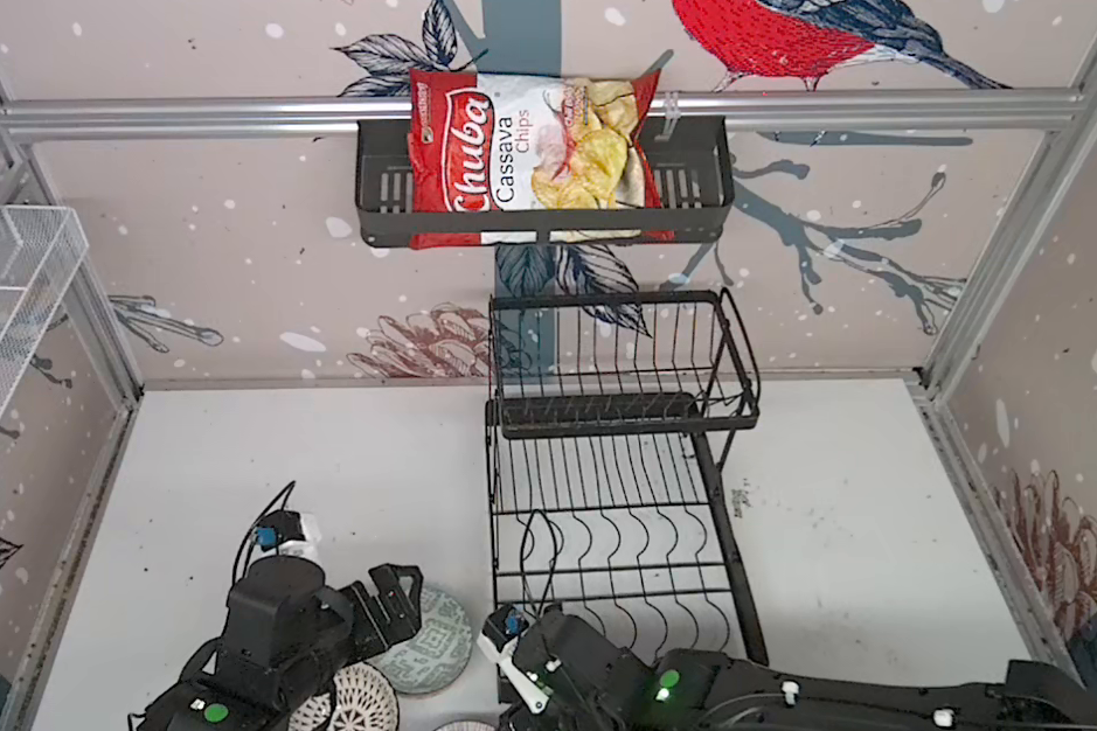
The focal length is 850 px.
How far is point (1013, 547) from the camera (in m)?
1.102
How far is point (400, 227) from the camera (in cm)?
93.3
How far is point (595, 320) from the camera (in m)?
1.218
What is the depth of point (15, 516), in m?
1.002
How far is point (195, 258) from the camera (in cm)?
111.0
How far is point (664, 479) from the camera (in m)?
1.085
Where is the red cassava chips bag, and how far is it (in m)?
(479, 143), 0.883 m
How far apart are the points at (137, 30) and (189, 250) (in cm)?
27.7
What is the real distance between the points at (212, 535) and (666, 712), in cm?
67.5
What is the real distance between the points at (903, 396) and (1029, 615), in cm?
34.6
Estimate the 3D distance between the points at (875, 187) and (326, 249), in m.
0.694
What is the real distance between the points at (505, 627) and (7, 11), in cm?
81.9
